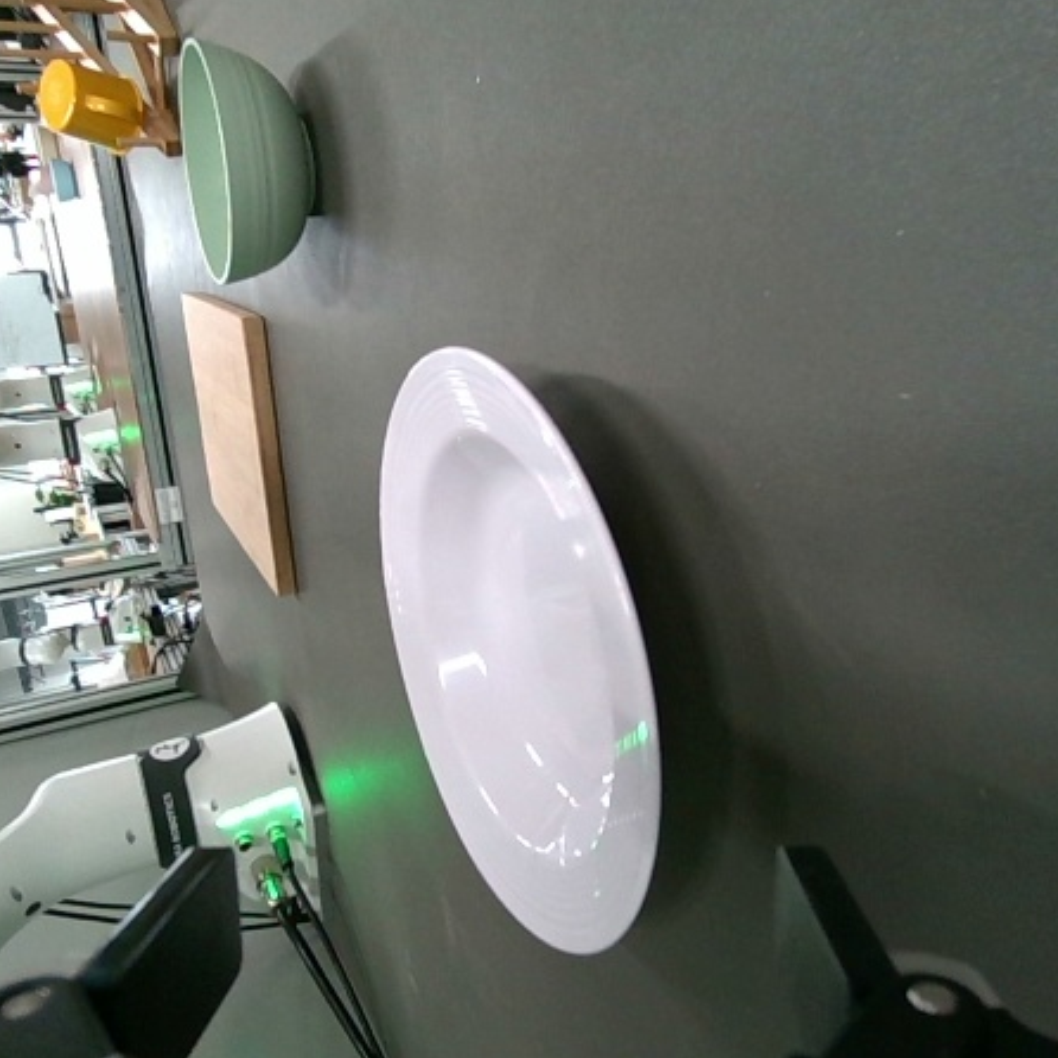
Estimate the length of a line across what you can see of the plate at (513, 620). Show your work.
Actual size ~ 20.5 cm
Opposite edges: (445, 350), (595, 949)
Size in pixels = sqrt((595 - 445)**2 + (949 - 350)**2) = 617 px
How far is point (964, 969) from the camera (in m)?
0.21
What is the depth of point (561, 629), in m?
0.34
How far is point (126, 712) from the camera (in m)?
1.46
